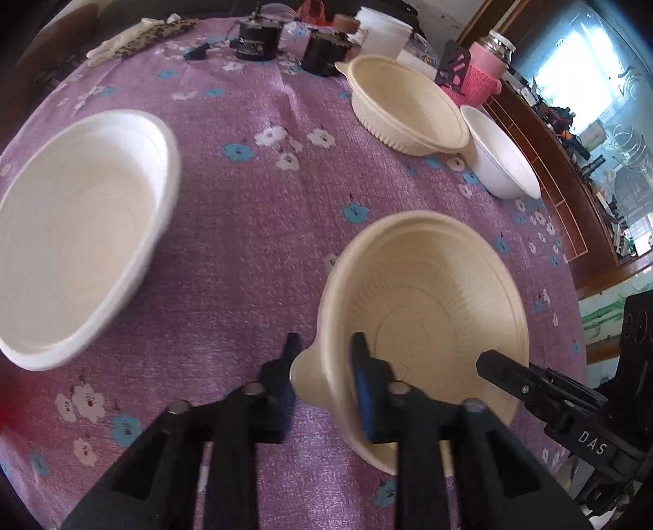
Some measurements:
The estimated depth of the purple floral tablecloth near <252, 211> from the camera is 152 millimeters.
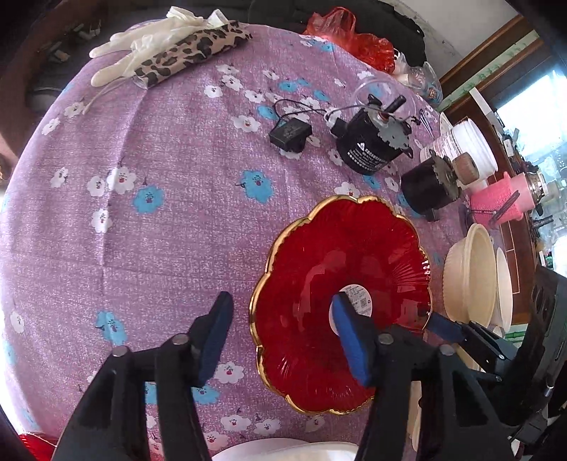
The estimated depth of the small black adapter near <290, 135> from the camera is 172 millimeters.
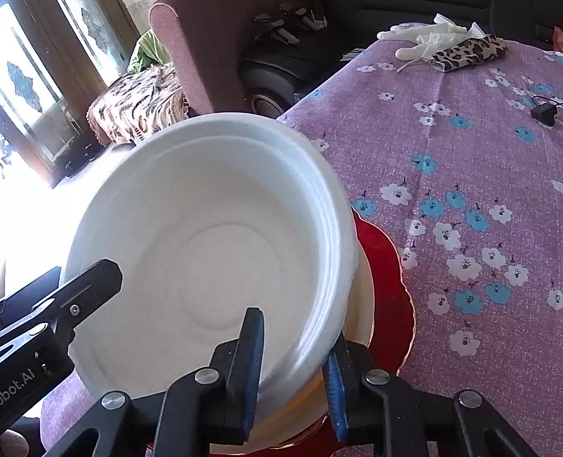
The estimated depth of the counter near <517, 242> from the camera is 196 millimeters.
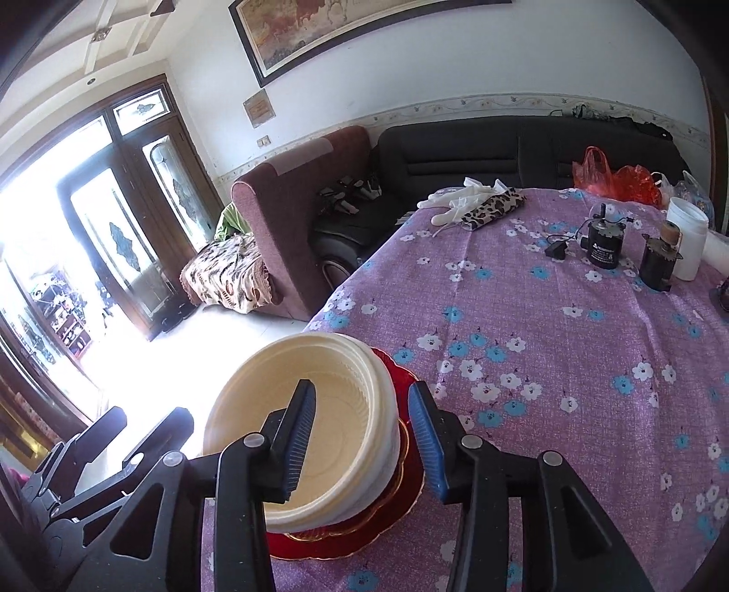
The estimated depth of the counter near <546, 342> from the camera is 248 millimeters.
